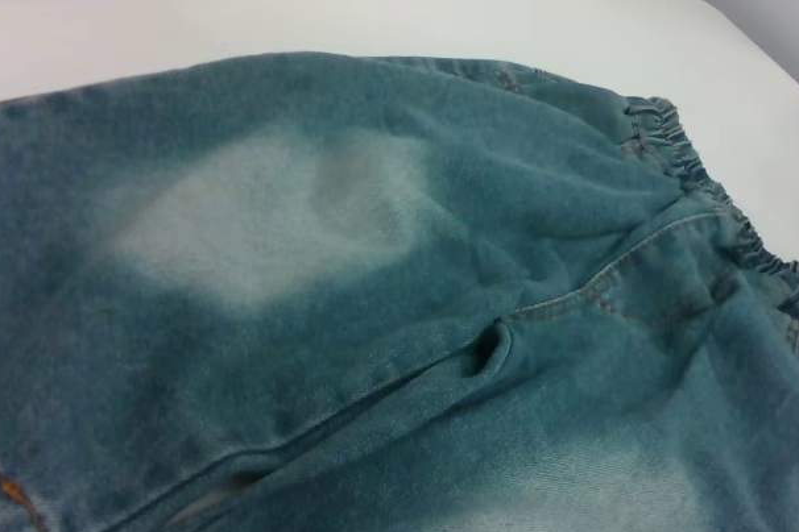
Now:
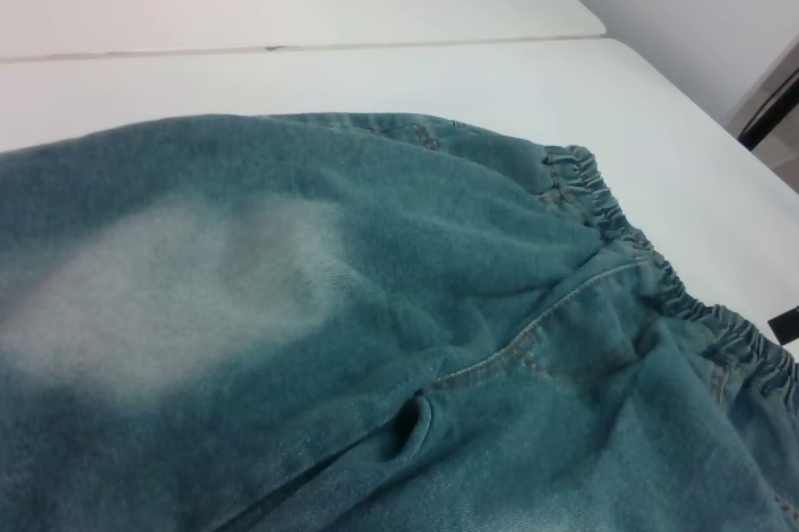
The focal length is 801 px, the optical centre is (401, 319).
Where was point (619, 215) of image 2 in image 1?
[698, 168]
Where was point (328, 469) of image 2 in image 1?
[414, 381]
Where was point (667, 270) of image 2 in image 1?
[746, 224]
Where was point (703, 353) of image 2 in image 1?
[779, 306]
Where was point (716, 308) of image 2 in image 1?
[794, 264]
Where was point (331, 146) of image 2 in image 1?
[418, 87]
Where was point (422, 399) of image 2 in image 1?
[502, 325]
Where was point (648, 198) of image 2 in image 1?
[728, 155]
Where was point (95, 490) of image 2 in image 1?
[206, 382]
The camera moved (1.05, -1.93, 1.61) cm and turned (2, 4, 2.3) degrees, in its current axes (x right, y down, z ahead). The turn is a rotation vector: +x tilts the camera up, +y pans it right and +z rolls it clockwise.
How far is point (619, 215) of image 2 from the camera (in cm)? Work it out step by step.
Match in image 1: (698, 168)
Lens distortion: small
With the camera's turn undone = (698, 168) rotated by (-2, -4, -2.3) degrees = (629, 190)
Parallax in y = 190 − 215 = -25 px
Pixels from centre = 190 − 319 = -129 px
Depth = (focal length × move down − pixels from centre × move ahead) / parallax = (801 × (-1.93) − (-129) × 1.61) / (-25) = (-1545.93 − (-207.69)) / (-25) = -1338.24 / (-25) = 53.5 cm
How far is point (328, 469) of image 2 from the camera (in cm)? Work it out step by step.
Match in image 1: (414, 381)
Lens distortion: small
With the camera's turn undone = (414, 381) rotated by (-2, -4, -2.3) degrees = (361, 410)
Parallax in y = 410 − 469 = -59 px
Pixels from centre = 410 − 319 = 91 px
Depth = (focal length × move down − pixels from centre × move ahead) / parallax = (801 × (-1.93) − 91 × 1.61) / (-59) = (-1545.93 − 146.51) / (-59) = -1692.44 / (-59) = 28.7 cm
